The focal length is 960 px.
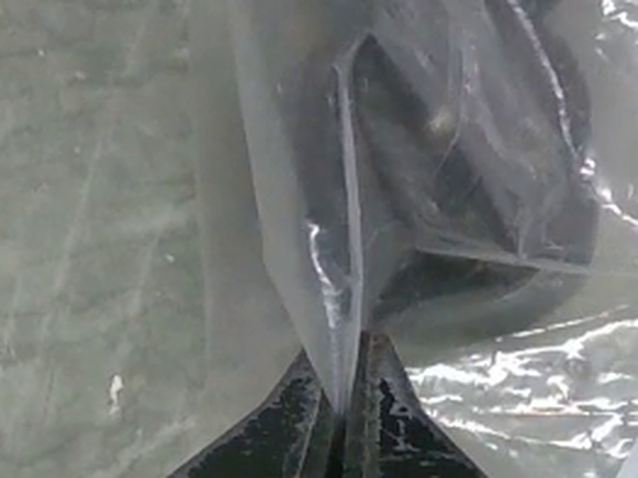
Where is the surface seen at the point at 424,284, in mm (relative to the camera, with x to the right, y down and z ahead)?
(24, 10, 216)

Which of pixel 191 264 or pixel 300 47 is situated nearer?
pixel 191 264

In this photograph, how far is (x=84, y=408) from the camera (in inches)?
7.20

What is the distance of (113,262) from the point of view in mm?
187

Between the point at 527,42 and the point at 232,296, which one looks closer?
the point at 232,296

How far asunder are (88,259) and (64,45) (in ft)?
0.136

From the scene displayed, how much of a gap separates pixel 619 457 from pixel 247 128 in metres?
0.124

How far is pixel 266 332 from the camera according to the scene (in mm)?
197

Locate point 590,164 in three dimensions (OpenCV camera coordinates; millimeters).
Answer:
(71, -19, 244)

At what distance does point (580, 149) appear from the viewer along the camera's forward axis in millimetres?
243

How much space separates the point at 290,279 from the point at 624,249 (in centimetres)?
9.7

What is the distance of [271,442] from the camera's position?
0.104m

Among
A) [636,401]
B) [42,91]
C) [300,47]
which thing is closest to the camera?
[42,91]

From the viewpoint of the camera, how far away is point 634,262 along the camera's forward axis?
245 millimetres

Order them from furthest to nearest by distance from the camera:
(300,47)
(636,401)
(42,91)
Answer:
1. (636,401)
2. (300,47)
3. (42,91)

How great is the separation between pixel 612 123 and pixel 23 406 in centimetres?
16.3

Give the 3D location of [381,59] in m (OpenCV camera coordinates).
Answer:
(0.015, -0.041, 0.218)

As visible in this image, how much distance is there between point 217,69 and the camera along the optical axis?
197 millimetres

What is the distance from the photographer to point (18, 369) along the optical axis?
179 millimetres

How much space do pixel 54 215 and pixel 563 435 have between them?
5.17 inches

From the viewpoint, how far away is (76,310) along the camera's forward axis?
18.4 centimetres

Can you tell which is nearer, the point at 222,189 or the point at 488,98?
the point at 222,189

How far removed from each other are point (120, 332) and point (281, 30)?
8.0 centimetres
